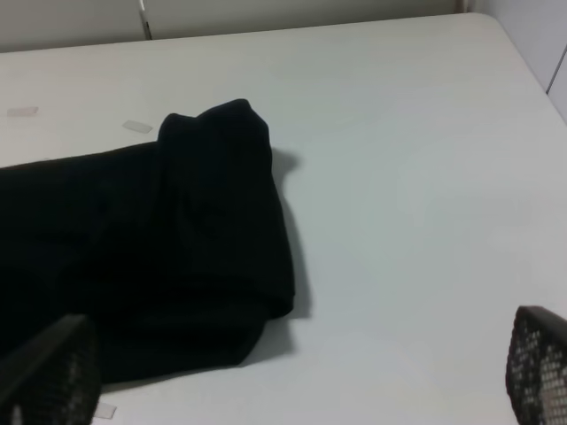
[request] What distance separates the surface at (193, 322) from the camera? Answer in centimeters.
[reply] 40 centimeters
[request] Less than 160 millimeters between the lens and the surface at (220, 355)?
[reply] no
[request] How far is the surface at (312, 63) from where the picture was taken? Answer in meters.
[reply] 0.64 meters
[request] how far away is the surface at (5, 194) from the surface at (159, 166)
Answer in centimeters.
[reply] 14 centimeters
